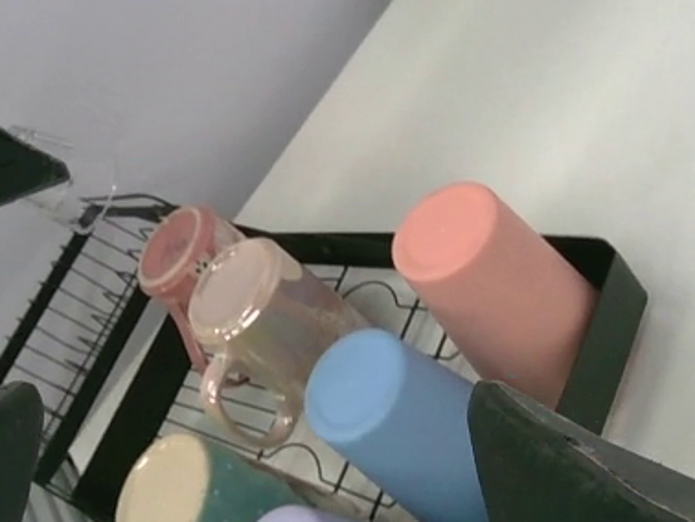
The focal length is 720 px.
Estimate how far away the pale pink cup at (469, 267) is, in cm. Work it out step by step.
True size ≈ 11.9 cm
Edge pixels: (411, 212), (573, 365)
Apparent size = √((573 - 411)² + (365 - 212)²) = 223 px
Distance = focal length × true size / apparent size = 720 × 11.9 / 223 = 38.4 cm
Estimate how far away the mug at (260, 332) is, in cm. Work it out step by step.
True size ≈ 11.6 cm
Edge pixels: (207, 410), (305, 268)
Apparent size = √((305 - 207)² + (410 - 268)²) = 173 px
Distance = focal length × true size / apparent size = 720 × 11.6 / 173 = 48.3 cm
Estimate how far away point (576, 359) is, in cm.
38.3
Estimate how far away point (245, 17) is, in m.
0.823
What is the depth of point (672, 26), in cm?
52.9
